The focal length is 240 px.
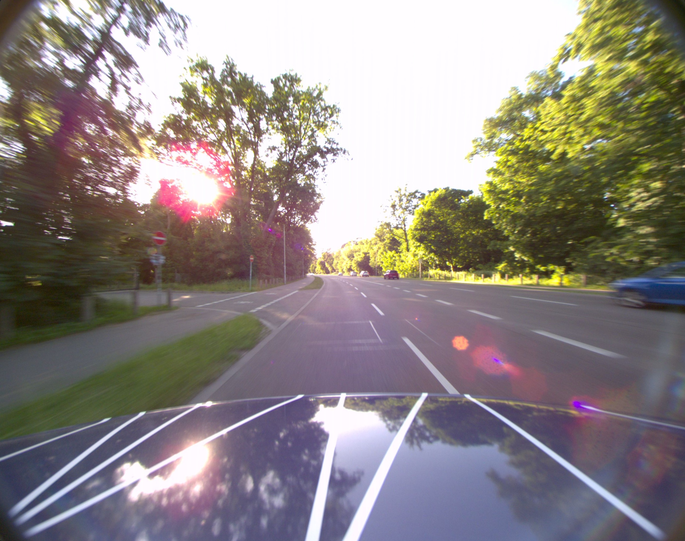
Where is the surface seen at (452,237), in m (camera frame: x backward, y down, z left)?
(-32.52, -4.81, -14.74)

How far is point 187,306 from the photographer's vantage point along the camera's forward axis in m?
12.2

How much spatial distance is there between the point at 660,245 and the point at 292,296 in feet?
64.9

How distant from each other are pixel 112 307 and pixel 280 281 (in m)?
25.1

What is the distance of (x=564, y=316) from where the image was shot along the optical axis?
7276mm

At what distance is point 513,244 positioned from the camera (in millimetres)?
22581

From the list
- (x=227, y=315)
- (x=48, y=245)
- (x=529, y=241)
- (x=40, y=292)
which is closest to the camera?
(x=48, y=245)

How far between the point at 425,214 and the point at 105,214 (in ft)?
104

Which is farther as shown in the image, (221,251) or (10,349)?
(221,251)

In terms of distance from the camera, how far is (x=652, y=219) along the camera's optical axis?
45.0 ft

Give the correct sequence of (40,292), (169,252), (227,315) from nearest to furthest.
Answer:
(40,292)
(227,315)
(169,252)

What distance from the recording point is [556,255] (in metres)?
20.4

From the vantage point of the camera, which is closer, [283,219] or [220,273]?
[220,273]

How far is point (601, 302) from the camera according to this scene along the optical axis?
9.40 m

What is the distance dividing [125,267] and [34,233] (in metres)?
2.10

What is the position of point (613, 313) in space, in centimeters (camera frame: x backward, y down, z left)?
(-746, 124, -836)

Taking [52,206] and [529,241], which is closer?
[52,206]

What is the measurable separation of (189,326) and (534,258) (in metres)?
25.8

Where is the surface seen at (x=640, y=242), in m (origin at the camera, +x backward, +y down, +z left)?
(-12.60, -1.58, -15.55)

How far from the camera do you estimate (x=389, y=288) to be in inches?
822

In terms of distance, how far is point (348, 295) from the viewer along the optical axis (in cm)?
1612

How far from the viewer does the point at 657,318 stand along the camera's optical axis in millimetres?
6522

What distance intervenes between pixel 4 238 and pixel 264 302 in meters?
8.90
